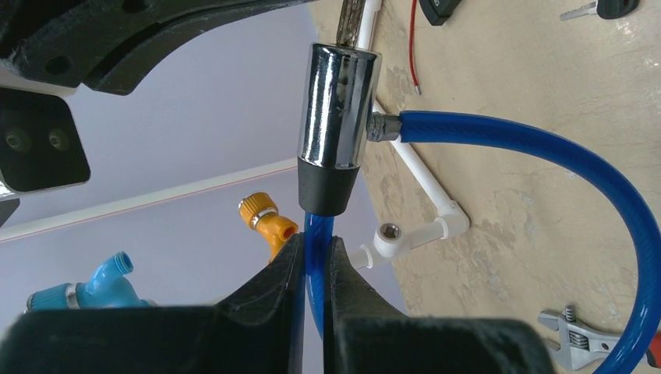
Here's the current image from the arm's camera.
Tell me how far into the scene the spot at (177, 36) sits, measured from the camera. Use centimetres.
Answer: 12.6 cm
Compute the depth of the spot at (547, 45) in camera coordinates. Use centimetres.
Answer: 33.2 cm
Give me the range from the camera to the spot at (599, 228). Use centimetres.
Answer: 32.7 cm
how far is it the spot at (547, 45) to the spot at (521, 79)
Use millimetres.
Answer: 42 mm
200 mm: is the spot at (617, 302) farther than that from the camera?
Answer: yes
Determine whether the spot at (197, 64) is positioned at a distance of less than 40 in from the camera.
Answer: yes
